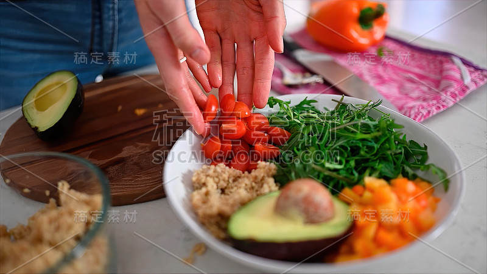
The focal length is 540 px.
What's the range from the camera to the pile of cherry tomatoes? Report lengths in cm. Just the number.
50.2
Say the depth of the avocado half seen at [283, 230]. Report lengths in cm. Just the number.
37.8
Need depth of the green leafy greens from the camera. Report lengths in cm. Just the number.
47.2
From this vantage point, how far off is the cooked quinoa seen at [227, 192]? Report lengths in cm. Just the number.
44.2
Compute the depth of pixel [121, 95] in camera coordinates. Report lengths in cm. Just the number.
64.6
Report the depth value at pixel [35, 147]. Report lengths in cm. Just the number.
56.9
